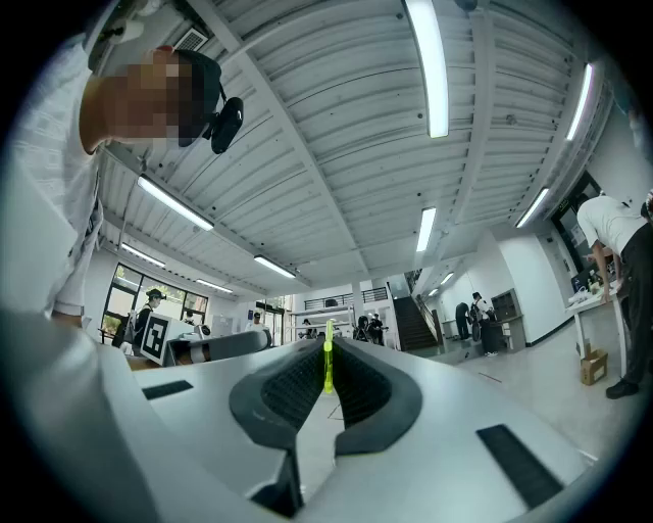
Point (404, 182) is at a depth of 197 cm.
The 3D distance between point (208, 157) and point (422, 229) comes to 319 cm.
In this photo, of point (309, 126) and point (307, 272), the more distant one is point (307, 272).
